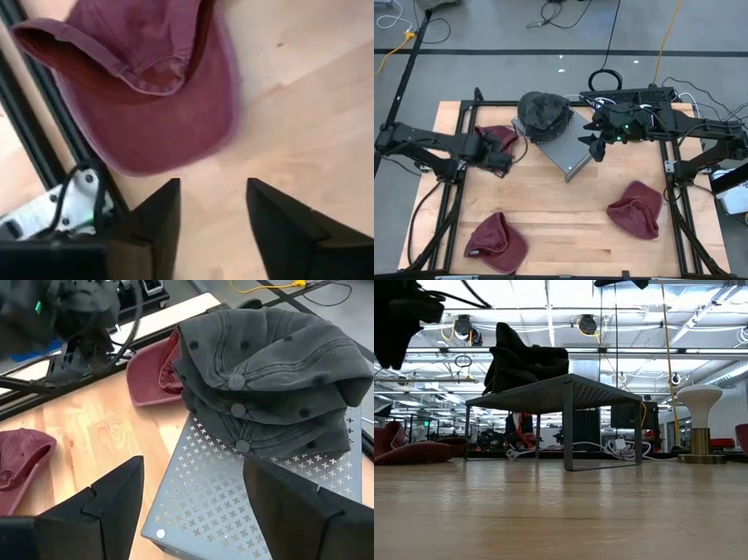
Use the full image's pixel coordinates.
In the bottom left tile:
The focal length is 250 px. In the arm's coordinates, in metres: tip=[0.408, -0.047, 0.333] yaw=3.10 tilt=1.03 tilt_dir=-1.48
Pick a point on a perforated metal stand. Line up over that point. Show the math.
Perforated metal stand: at (218, 499)
Spot straight below the gripper: (216, 552)
Error right in the picture ≈ 0.008 m
Error up in the picture ≈ 0.055 m
Picture right, in the arm's axes = (cos(yaw), sin(yaw)) = (cos(3.10), sin(3.10)) = (-0.999, 0.042)
Picture up, in the arm's axes = (-sin(yaw), cos(yaw)) = (-0.042, -0.999)
Move = error right · picture right + error up · picture up = 0.008 · (-0.999, 0.042) + 0.055 · (-0.042, -0.999) = (-0.010, -0.055) m
Goal = tip + move = (0.408, -0.047) + (-0.010, -0.055) = (0.398, -0.102) m
Length of the move = √((-0.010)² + (-0.055)²) = 0.056 m
Lined up before the move (within 0.02 m)? 0.056 ≥ 0.02, so no
